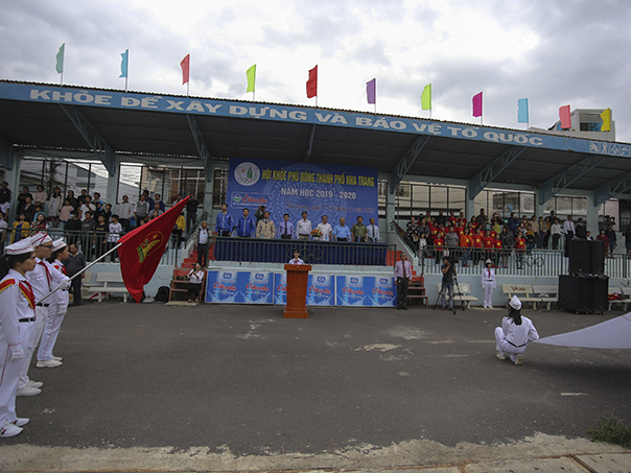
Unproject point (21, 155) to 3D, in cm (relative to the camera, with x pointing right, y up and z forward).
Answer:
(-1330, 369, 1689)

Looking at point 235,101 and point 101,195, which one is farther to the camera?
point 101,195

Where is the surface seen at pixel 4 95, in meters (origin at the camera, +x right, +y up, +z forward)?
(-10.59, 4.82, 12.75)

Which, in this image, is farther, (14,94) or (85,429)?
(14,94)

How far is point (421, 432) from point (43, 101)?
51.1 ft

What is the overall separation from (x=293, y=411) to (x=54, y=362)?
3647mm

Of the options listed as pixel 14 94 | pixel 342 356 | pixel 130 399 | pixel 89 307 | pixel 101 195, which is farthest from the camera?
pixel 101 195

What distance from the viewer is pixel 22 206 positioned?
1443 cm

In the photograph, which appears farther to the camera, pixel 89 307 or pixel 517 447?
pixel 89 307

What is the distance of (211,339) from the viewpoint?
6816 mm

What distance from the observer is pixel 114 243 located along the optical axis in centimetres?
1217

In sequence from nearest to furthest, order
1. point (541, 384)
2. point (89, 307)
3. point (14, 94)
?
point (541, 384), point (89, 307), point (14, 94)

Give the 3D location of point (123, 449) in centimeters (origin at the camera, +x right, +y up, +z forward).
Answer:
(-161, -180, 311)

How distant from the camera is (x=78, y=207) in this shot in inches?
584

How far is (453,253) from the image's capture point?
13.0 m

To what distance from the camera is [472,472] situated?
2.83 meters

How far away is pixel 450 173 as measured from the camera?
18.9 m

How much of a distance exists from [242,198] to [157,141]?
173 inches

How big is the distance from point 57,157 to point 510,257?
795 inches

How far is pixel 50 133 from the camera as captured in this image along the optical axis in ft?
51.2

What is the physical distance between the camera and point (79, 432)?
3394 millimetres

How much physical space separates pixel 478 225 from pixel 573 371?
461 inches

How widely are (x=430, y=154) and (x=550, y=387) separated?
45.1 feet
